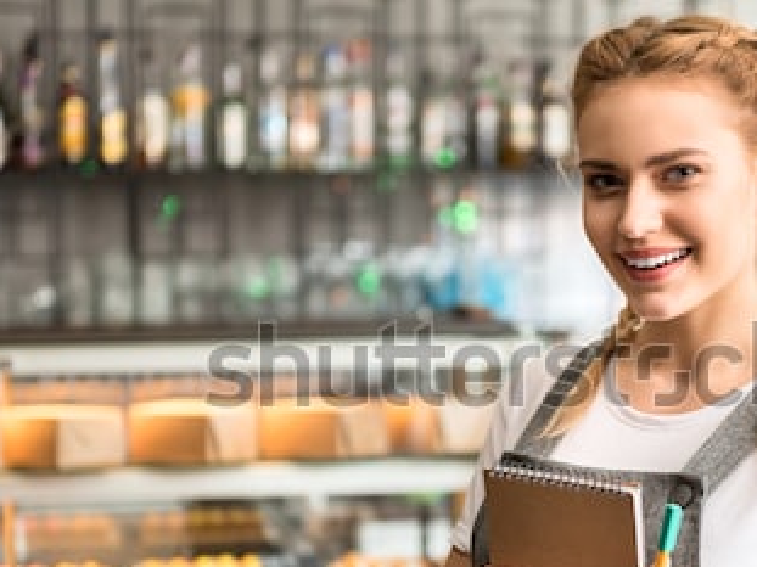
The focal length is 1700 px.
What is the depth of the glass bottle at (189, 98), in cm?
335.4
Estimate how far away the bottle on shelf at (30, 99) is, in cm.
333.4
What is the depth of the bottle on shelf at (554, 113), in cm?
338.9
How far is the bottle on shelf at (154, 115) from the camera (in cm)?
334.0
